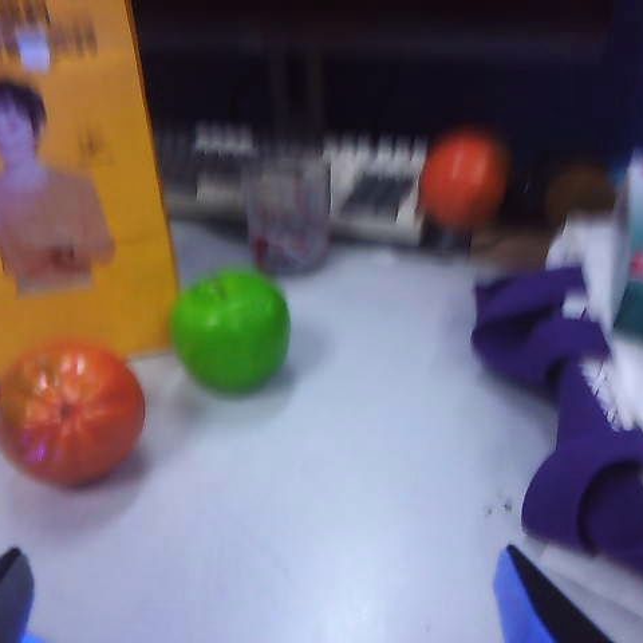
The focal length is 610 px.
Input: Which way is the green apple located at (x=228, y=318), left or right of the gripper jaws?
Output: Left.
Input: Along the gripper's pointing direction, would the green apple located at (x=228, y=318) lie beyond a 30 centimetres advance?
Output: No.
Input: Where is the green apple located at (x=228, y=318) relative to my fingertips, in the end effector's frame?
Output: Left by 5.3 centimetres, then down by 11.2 centimetres, then forward by 25.4 centimetres.
